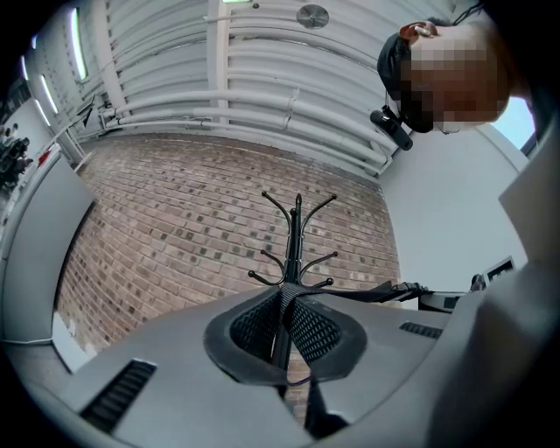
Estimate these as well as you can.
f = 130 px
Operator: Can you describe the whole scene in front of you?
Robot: A black coat rack with curved hooks stands in front of a brick wall, beneath a white ribbed ceiling with pipes and lights. A person with a blurred face and dark headgear leans in from the upper right. Grey and black gripper parts fill the lower part of the view.
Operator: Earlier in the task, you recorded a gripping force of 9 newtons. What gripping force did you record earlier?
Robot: I recorded a gripping force of 9 newtons.
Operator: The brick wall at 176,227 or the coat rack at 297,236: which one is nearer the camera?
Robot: The coat rack is closer to the camera.
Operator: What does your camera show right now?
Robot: I see a wide, fisheye view of a room with a brick wall, a black coat rack, a white ceiling with pipes, and a person leaning in at the upper right.
